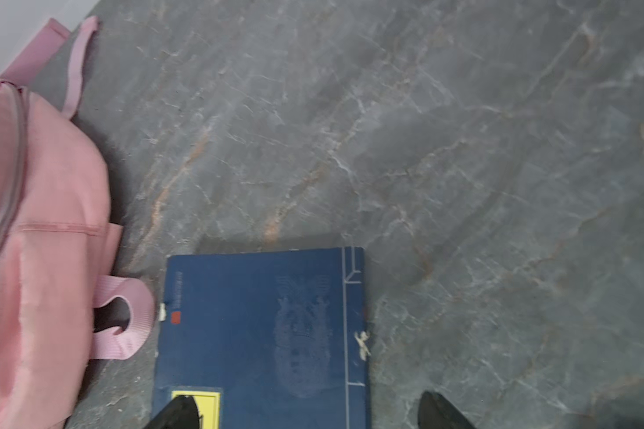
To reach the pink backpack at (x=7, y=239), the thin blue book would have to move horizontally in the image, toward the left.
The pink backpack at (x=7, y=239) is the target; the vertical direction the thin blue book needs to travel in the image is up.
